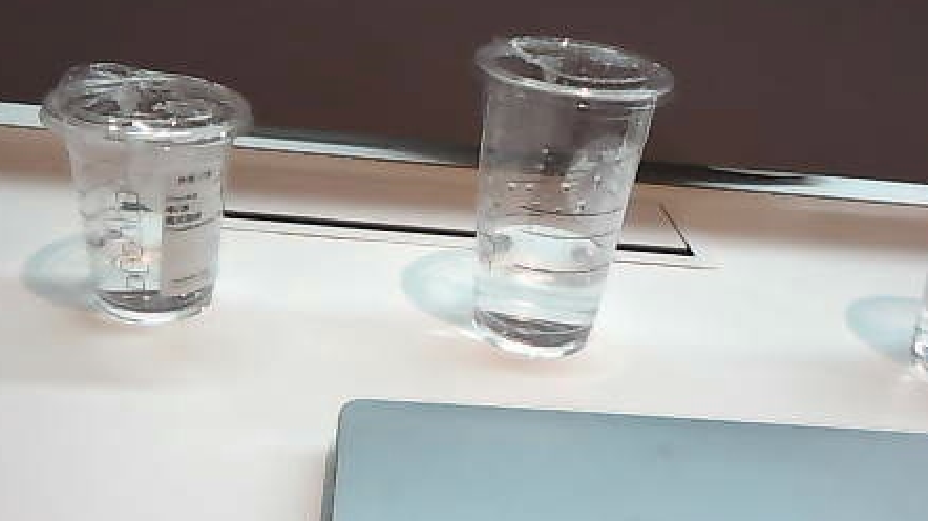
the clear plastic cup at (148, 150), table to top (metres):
0.111
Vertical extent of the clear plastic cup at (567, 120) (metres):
0.147
